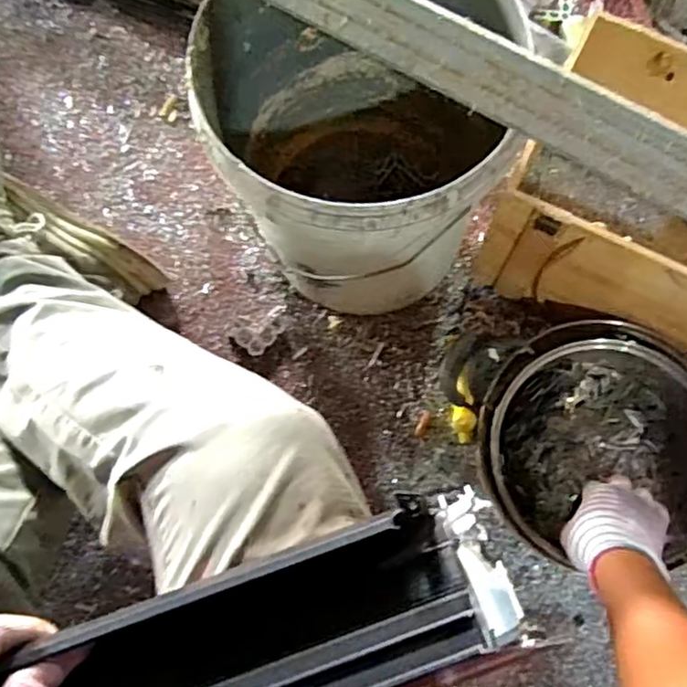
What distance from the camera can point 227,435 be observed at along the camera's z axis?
16.25 inches

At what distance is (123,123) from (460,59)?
0.580m

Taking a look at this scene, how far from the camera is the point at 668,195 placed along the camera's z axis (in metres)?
0.478

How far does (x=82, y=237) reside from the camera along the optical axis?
776 millimetres

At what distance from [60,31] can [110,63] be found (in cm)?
9.2

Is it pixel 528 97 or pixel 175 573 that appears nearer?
pixel 175 573

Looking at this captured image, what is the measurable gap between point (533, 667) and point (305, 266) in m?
0.503

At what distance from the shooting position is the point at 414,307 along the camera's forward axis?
2.715 feet

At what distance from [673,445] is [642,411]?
5.0 centimetres

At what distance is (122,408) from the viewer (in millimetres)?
489

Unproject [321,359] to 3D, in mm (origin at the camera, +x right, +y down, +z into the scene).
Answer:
(-27, 20, 804)

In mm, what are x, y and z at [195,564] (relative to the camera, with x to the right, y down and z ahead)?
(-86, 129, 388)

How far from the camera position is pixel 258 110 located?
740mm

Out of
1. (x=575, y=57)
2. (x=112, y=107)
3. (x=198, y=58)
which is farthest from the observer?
(x=112, y=107)

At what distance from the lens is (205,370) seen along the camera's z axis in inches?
19.37

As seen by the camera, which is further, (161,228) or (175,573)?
(161,228)

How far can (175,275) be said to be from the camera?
845mm

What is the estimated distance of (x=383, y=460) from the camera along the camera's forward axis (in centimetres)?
76.6

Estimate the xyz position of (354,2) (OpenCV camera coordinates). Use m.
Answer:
(0.009, -0.274, 0.522)

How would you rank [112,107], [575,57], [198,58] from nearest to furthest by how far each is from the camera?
[198,58] < [575,57] < [112,107]

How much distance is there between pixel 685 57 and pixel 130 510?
69.6 cm

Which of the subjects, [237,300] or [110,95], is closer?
[237,300]

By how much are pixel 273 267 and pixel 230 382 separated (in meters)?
0.391
